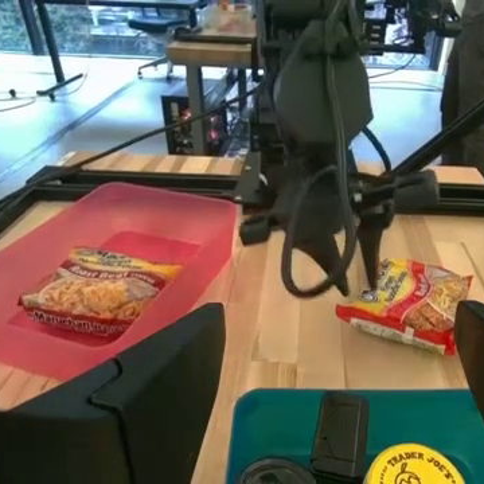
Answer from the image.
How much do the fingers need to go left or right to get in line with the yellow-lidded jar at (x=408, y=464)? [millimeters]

It's 39 millimeters right.

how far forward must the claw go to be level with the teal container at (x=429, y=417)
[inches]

I'd say 6.2 inches.

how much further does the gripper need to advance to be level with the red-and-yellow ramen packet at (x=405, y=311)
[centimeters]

The red-and-yellow ramen packet at (x=405, y=311): 27.4 centimeters.

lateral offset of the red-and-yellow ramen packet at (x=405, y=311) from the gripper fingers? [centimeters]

I'd say 8.2 centimeters right.

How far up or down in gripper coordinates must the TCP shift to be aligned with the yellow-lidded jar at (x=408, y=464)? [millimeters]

Go 120 millimeters down.

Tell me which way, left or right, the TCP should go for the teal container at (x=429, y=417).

Hmm, right.

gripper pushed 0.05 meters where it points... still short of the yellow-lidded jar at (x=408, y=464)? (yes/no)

yes

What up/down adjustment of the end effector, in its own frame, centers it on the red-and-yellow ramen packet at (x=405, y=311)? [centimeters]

Shift 14.5 centimeters down.

